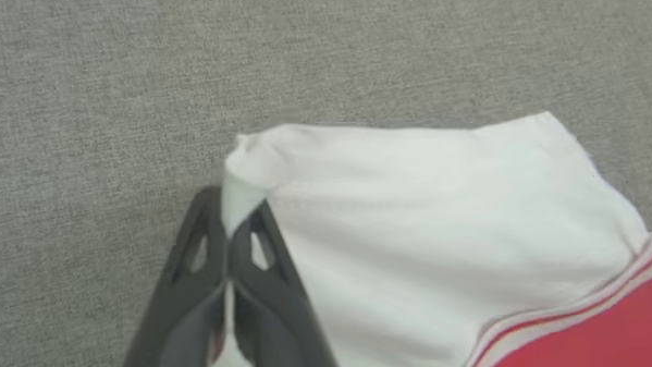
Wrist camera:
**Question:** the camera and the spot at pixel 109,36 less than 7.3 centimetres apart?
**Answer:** no

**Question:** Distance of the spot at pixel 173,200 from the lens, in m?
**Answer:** 0.178 metres

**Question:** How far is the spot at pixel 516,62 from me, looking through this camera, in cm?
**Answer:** 25.5 centimetres

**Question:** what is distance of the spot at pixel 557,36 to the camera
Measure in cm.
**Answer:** 26.9 centimetres

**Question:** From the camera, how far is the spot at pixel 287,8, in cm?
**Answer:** 21.5 centimetres

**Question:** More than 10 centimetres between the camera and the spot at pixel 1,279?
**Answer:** yes

